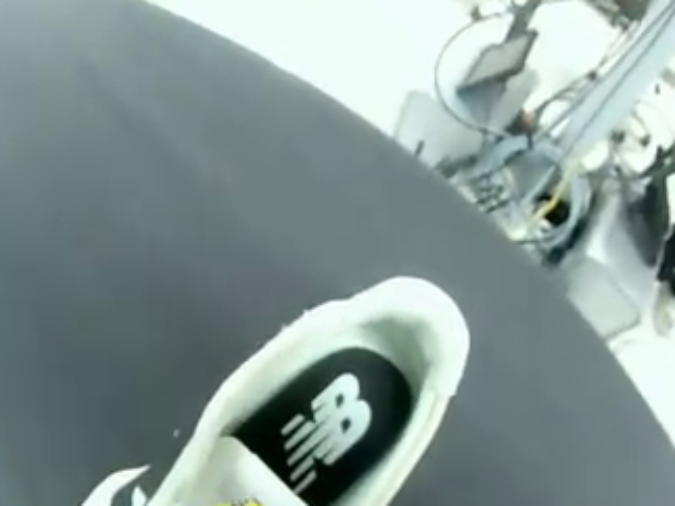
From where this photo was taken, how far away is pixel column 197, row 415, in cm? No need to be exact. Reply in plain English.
Close to 23 cm.

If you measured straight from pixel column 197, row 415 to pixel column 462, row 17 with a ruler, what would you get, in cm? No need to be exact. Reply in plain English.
Roughly 210 cm in a straight line.

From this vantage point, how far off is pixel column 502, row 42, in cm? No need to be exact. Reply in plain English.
Around 105 cm.

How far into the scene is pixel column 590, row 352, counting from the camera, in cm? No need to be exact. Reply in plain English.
The depth is 29 cm.

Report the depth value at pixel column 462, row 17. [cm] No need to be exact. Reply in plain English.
Roughly 180 cm.

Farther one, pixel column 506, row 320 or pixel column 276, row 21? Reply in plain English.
The farther one is pixel column 276, row 21.

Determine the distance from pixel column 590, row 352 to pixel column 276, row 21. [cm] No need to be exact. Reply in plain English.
Close to 165 cm.

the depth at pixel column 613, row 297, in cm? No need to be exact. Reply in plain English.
Looks like 91 cm.

